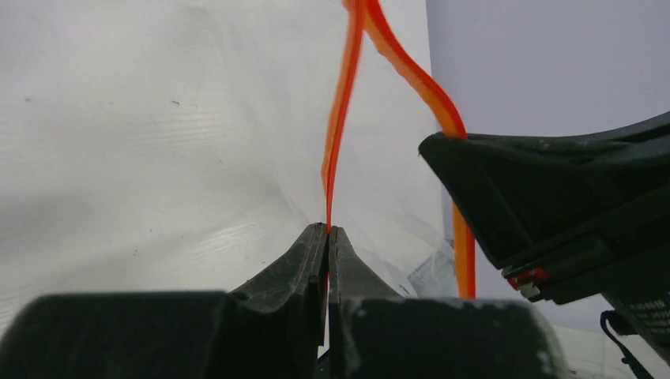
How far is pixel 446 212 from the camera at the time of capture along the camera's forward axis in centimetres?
80.9

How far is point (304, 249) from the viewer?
109mm

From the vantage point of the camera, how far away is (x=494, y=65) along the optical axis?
686 millimetres

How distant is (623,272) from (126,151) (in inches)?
11.57

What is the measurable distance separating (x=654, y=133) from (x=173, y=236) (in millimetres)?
301

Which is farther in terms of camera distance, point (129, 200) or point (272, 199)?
point (272, 199)

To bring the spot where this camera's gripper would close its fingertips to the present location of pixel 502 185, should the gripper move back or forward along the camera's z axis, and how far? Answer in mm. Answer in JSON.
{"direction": "forward", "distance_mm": 22}

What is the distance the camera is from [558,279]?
0.157 metres

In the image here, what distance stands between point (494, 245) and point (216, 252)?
0.228 metres

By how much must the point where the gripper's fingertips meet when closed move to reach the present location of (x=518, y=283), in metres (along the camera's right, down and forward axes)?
(0.094, 0.028, 0.020)

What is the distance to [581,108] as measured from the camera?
24.36 inches

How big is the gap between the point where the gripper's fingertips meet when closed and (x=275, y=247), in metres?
0.224

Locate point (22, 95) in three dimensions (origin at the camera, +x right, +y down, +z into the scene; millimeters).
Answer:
(-185, -57, 198)

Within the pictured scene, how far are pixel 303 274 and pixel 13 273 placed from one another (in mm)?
208

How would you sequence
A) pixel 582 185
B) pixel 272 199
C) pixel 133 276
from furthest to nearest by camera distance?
1. pixel 272 199
2. pixel 133 276
3. pixel 582 185

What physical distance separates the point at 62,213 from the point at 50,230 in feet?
0.038

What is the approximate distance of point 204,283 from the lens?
0.958 ft

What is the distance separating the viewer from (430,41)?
29.23 inches

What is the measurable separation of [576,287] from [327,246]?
11.6 cm

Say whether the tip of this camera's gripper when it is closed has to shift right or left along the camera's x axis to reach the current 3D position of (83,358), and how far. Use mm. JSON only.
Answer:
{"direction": "left", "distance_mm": 18}

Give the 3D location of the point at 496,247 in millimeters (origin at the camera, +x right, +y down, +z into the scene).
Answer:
(83, 29, 181)

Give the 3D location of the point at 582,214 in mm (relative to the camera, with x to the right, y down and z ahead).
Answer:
(108, 9, 150)

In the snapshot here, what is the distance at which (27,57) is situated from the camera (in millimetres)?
200

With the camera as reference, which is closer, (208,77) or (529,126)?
(208,77)

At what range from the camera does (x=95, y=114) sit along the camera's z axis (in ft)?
0.748

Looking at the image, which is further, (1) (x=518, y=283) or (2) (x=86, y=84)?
(2) (x=86, y=84)

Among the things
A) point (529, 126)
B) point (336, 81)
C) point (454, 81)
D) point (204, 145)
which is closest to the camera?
point (204, 145)
